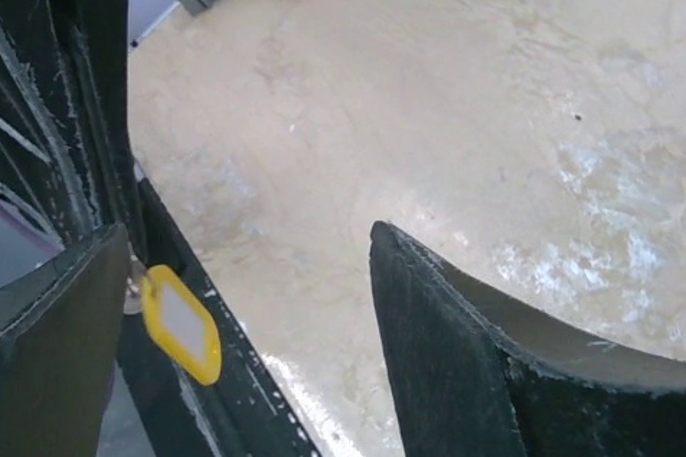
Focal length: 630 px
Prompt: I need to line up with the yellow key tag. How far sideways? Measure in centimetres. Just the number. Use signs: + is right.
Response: -1.7

